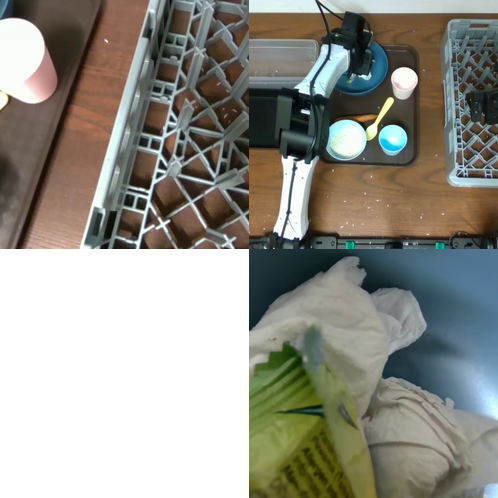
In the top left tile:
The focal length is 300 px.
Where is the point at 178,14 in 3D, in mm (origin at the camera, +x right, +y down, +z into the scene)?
(71, -144, 388)

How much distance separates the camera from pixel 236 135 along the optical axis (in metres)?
0.306

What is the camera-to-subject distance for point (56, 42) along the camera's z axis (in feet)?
1.319

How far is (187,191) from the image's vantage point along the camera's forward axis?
0.323 meters

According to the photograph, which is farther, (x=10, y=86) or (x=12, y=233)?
(x=12, y=233)

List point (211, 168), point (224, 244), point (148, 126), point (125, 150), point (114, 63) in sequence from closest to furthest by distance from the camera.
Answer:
point (224, 244) → point (125, 150) → point (211, 168) → point (148, 126) → point (114, 63)

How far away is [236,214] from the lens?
309 mm

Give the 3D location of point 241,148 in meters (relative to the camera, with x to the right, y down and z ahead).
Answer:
(0.129, 0.027, 0.328)

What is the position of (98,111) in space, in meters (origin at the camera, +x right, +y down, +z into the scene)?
(-0.032, -0.015, 0.370)

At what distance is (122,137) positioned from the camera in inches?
10.17

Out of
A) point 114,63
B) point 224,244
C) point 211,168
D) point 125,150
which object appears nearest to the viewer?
point 224,244

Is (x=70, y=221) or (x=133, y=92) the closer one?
(x=133, y=92)

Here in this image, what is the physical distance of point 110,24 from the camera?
403mm

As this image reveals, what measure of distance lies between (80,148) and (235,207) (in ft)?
0.605

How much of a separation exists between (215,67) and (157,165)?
13.2 cm

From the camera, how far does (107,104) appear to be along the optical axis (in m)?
0.371

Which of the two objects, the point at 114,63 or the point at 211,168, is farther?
the point at 114,63

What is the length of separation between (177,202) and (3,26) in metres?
0.264

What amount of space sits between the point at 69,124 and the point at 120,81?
0.083 meters

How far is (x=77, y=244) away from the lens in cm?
32.9

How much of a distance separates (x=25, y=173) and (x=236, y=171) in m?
0.238

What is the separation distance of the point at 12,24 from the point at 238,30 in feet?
0.880

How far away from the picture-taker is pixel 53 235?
1.094ft
